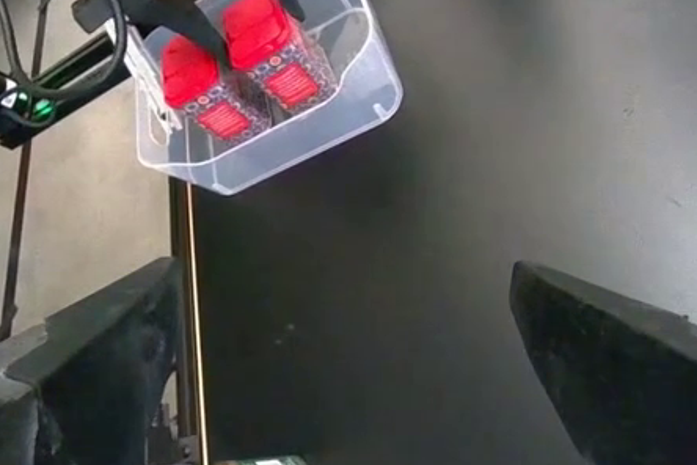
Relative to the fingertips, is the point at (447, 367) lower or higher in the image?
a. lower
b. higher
a
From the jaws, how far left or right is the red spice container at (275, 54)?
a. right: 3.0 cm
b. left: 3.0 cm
b
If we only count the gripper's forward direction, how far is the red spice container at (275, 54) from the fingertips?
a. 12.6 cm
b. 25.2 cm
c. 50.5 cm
b
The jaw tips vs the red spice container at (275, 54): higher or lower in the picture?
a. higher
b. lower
b
